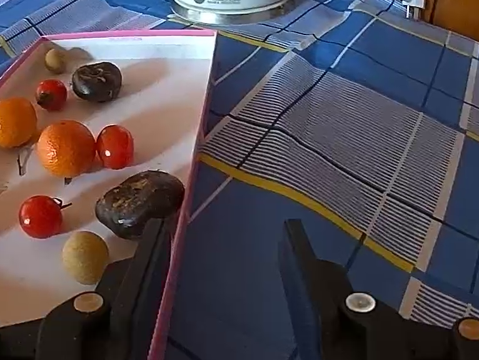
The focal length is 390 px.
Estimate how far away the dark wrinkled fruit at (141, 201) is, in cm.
21.1
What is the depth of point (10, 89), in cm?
31.1
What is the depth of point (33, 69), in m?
0.345
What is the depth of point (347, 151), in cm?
26.7
